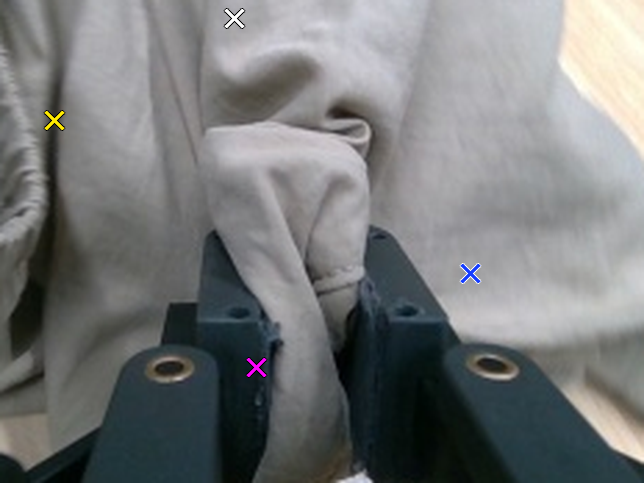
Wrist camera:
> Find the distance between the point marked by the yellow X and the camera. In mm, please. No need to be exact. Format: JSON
{"value_mm": 108}
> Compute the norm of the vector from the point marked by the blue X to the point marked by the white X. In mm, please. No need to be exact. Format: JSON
{"value_mm": 78}
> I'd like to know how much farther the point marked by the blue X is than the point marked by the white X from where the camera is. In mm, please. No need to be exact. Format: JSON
{"value_mm": 46}
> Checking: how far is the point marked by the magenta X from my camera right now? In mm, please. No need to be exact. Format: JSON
{"value_mm": 73}
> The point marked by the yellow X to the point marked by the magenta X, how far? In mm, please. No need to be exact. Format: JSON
{"value_mm": 67}
